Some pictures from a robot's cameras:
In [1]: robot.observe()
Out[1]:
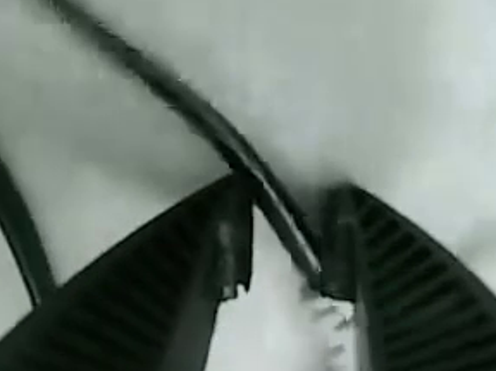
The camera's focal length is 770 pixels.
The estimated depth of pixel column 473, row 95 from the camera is 4.7 in.
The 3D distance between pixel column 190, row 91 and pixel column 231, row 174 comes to 0.6 in.
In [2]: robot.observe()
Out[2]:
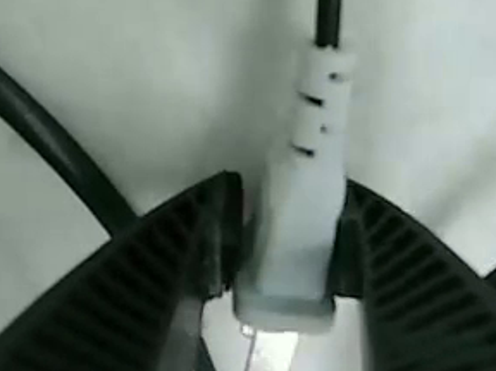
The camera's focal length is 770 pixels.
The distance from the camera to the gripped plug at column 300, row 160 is 4.4 in.
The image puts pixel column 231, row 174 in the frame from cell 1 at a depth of 5.0 in.
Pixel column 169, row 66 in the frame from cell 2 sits 4.4 in from the camera.
